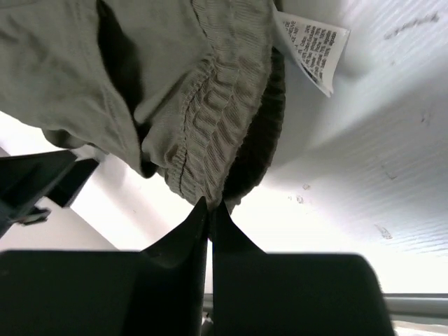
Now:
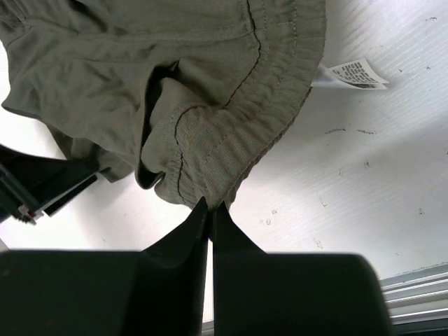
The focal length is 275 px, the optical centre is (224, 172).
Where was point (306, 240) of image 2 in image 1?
[364, 226]
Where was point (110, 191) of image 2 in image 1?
[118, 165]
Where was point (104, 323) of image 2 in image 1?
on the gripper
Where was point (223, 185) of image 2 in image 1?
moved
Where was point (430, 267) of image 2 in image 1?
out of view
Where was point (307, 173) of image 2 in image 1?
[354, 125]
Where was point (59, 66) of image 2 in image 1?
out of view
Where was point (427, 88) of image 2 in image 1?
out of view
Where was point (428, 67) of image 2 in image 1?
out of view
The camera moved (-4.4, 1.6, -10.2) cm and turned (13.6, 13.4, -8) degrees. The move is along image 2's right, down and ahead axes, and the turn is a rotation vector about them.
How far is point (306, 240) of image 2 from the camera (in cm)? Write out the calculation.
Same point in image 1: (364, 226)
Lens distortion: small
With the camera's turn undone = (364, 226) rotated by (-13.6, -13.4, 8) degrees = (285, 306)
Parallax in y = 306 - 240 = 66 px
Pixels from centre = 306 - 172 = 134 px
Depth = (focal length * move down - pixels from centre * move ahead) / parallax = (275 * 1.6 - 134 * (-10.2)) / 66 = (440 - (-1366.8)) / 66 = 1806.8 / 66 = 27.4 cm
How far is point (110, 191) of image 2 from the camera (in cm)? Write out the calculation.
Same point in image 1: (118, 165)
Lens distortion: small
With the camera's turn undone = (118, 165) rotated by (-13.6, -13.4, 8) degrees = (30, 213)
Parallax in x = 30 - 110 = -80 px
Pixels from centre = 30 - 224 = -194 px
Depth = (focal length * move right - pixels from centre * move ahead) / parallax = (275 * (-4.4) - (-194) * (-10.2)) / (-80) = (-1210 - 1978.8) / (-80) = -3188.8 / (-80) = 39.9 cm
